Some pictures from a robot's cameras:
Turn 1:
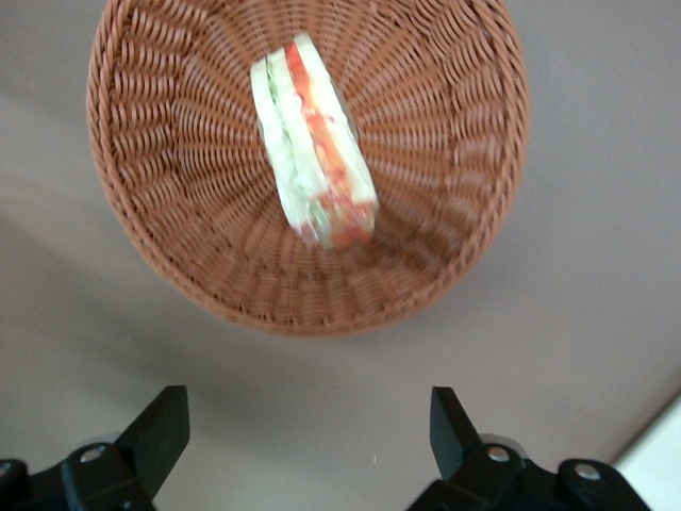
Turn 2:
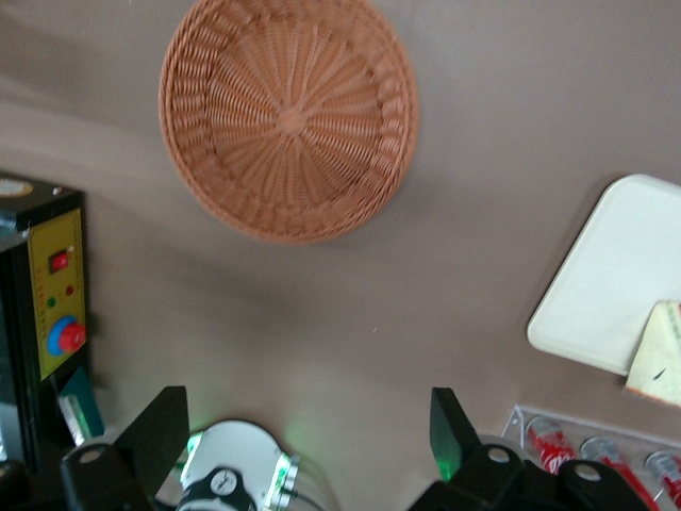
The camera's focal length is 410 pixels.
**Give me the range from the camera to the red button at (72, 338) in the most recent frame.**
Roughly 59.0 cm.

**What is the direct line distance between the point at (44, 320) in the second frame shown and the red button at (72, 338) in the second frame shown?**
Roughly 5.6 cm in a straight line.

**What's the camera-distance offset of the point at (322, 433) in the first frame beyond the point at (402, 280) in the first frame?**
by 9.9 cm

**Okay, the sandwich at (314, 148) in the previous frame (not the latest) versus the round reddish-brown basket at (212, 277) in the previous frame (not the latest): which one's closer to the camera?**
Going with the sandwich.

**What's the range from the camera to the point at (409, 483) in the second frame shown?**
Its depth is about 74.7 cm.

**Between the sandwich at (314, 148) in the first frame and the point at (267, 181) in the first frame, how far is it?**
My estimate is 11.0 cm.

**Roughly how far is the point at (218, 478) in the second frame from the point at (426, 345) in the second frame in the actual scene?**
About 36.9 cm, straight-line.

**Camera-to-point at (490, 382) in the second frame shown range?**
Somewhere near 64.4 cm.

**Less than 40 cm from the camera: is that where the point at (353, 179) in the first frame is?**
yes

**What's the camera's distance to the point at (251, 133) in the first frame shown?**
Close to 31.3 cm.

